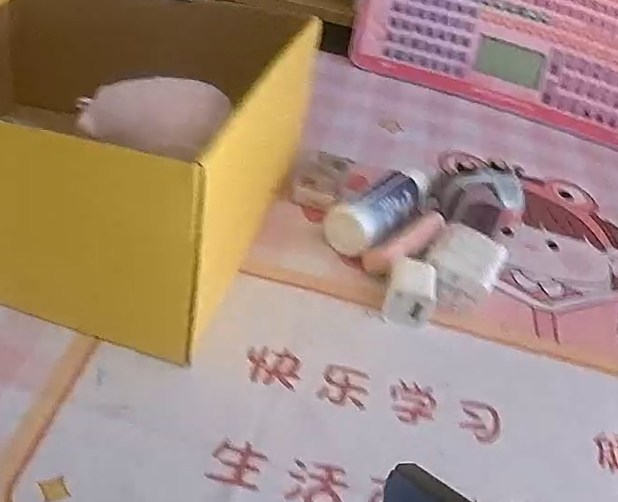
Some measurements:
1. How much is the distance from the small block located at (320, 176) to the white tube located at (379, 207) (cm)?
Around 6.3 centimetres, point to point.
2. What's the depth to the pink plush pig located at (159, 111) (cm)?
Estimated at 40.1 centimetres.
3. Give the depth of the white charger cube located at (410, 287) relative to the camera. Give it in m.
The depth is 0.378 metres.
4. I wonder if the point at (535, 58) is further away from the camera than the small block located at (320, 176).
Yep.
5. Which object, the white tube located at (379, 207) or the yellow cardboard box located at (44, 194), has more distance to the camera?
The white tube, it's more distant.
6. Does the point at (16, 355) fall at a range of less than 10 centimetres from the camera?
Nope.
